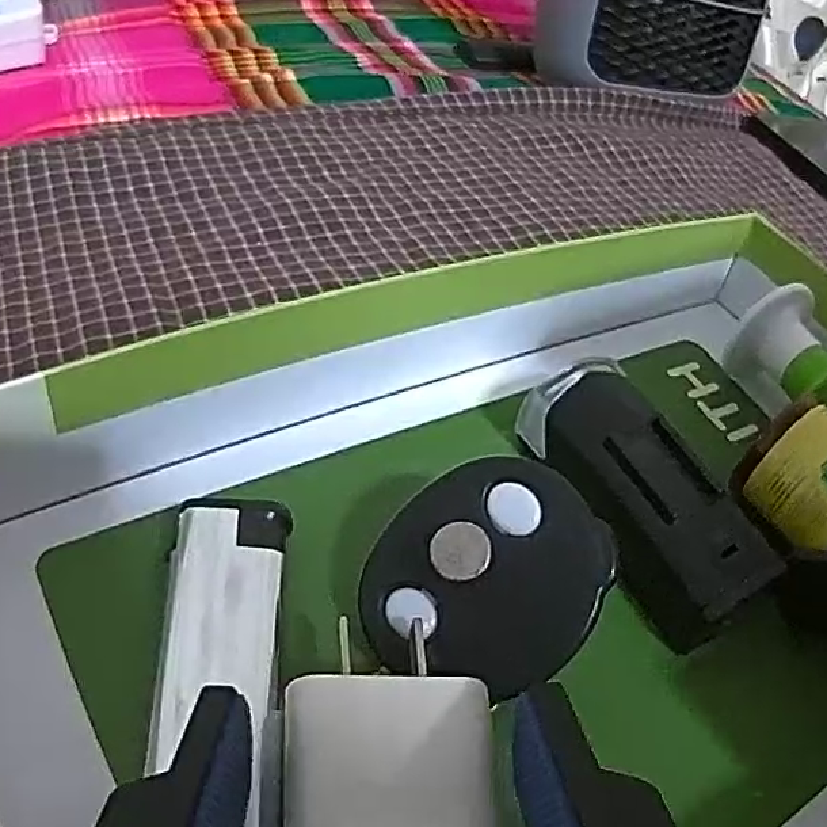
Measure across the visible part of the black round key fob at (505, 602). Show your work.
Real size ≈ 4.0 cm
Endpoints: (407, 503), (566, 663)
Size in the image = √((566 − 407)² + (663 − 503)²) = 226 px
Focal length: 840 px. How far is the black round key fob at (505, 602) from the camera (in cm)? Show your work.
Depth = focal length × real size / size in the image = 840 × 4.0 / 226 = 14.9 cm
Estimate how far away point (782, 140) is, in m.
0.348
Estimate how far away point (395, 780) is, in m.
0.117
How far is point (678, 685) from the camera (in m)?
0.157
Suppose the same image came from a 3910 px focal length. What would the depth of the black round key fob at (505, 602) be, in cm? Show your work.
Depth = focal length × real size / size in the image = 3910 × 4.0 / 226 = 69.2 cm
